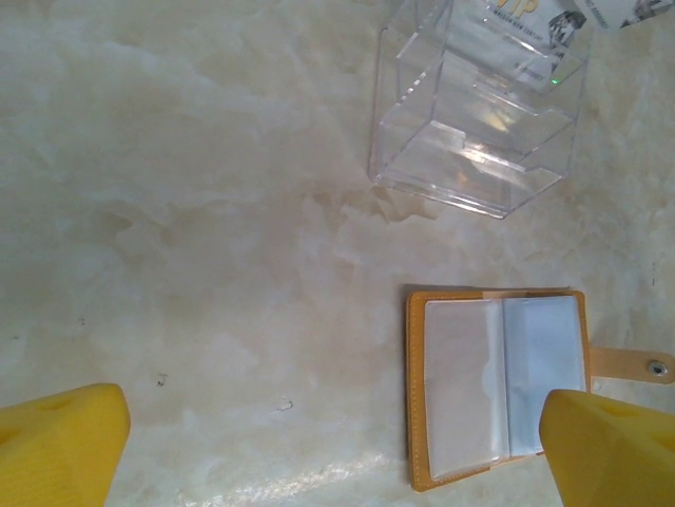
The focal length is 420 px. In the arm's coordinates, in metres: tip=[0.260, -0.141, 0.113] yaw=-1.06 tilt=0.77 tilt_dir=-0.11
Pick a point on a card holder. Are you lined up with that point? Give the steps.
Card holder: at (488, 351)
Spot straight below the gripper: (220, 365)
Error right in the image ≈ 0.154 m
Error up in the image ≈ 0.002 m
Image right, in the arm's axes = (cos(yaw), sin(yaw)) = (cos(-1.06), sin(-1.06)) = (0.489, -0.872)
Image up, in the arm's axes = (-sin(yaw), cos(yaw)) = (0.872, 0.489)
Move = error right · image right + error up · image up = 0.154 · (0.489, -0.872) + 0.002 · (0.872, 0.489) = (0.077, -0.133) m
Target = tip + move = (0.260, -0.141) + (0.077, -0.133) = (0.337, -0.274) m
Length of the move = √(0.077² + (-0.133)²) = 0.154 m
Lined up (within 0.02 m)? 0.154 ≥ 0.02, so no
